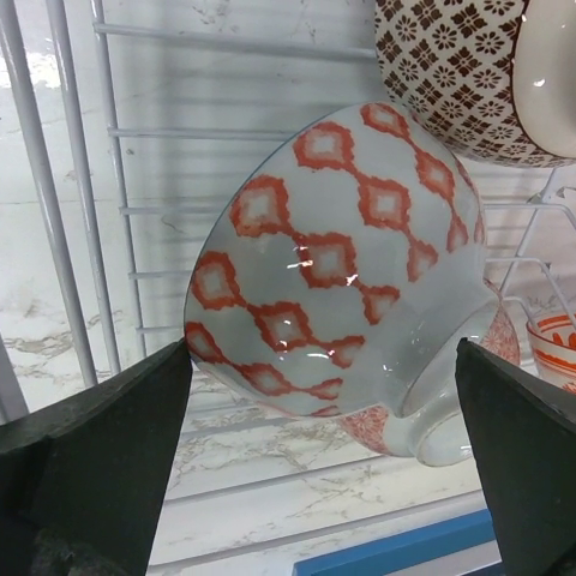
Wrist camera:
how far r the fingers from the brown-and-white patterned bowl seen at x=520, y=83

around 9.5 centimetres

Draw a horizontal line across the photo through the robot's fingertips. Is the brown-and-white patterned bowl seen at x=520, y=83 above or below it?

above

